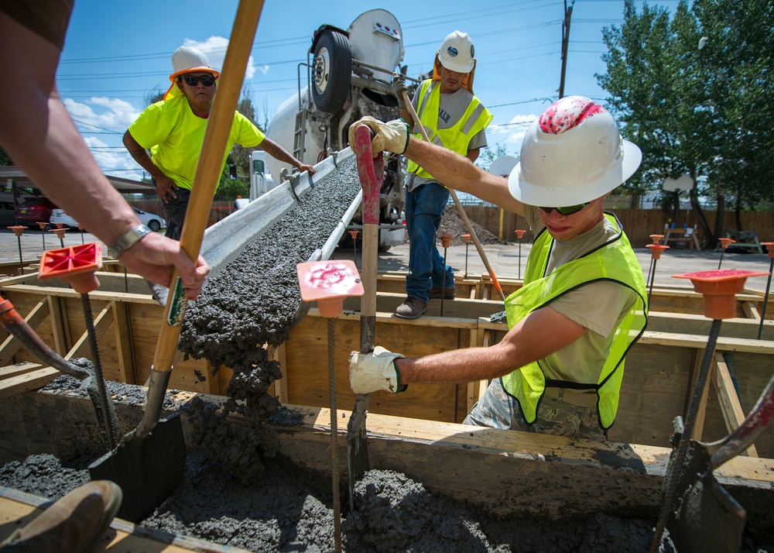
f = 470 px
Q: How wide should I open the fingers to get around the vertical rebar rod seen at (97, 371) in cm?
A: 1.5
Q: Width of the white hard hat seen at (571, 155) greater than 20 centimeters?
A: Yes.
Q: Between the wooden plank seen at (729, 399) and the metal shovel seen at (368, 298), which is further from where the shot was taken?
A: wooden plank
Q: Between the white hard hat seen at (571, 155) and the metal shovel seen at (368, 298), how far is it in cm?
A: 58.4
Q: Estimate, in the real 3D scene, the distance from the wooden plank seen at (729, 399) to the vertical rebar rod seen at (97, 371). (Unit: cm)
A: 194.0
